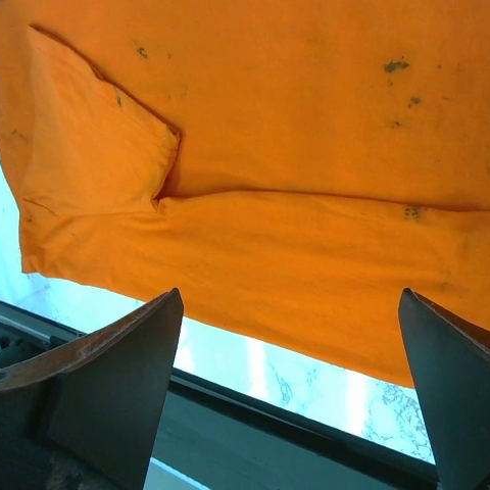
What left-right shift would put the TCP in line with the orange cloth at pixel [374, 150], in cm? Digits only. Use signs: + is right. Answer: 4.8
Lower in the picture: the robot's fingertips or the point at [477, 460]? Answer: The point at [477, 460]
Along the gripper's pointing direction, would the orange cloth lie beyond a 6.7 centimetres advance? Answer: Yep
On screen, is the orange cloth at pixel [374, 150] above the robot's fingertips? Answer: Yep
